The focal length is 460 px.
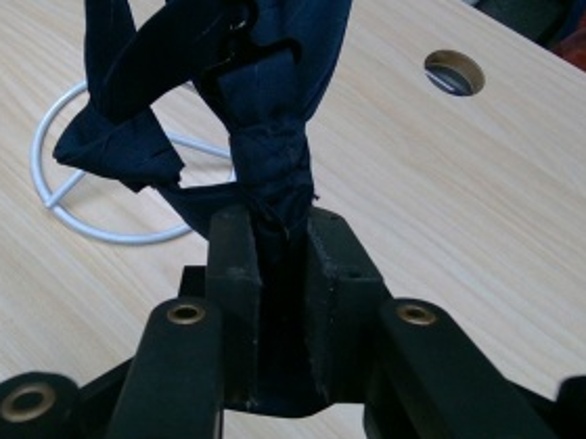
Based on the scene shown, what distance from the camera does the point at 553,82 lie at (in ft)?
1.32

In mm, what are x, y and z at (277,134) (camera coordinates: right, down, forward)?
(-3, -17, 92)

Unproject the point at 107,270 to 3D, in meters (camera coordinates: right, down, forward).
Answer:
(-0.109, 0.030, 0.256)

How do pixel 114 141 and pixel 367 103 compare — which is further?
pixel 367 103

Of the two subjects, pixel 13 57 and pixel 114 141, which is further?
pixel 13 57

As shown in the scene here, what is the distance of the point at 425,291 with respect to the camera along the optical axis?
0.969ft

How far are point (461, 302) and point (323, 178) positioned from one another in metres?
0.12

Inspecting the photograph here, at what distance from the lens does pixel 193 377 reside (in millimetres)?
57

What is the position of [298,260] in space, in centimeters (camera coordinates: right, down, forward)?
(0.1, 0.9, 9.8)

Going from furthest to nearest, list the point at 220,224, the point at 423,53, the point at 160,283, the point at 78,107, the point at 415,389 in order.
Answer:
the point at 423,53 > the point at 78,107 > the point at 160,283 > the point at 220,224 > the point at 415,389

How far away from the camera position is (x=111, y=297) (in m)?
0.25

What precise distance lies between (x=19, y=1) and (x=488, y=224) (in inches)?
15.30

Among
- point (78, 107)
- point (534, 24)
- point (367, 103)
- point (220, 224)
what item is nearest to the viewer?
point (220, 224)

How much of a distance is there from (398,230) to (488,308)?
71mm

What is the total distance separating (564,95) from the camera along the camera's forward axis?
15.72 inches

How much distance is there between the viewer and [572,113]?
39.2cm

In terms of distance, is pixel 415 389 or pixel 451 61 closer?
pixel 415 389

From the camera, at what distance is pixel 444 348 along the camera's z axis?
0.218 feet

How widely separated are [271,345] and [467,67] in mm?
370

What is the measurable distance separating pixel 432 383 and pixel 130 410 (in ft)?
0.12

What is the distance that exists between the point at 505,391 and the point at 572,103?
40.9cm

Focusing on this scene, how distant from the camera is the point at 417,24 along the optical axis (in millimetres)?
402

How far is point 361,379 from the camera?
0.08 meters
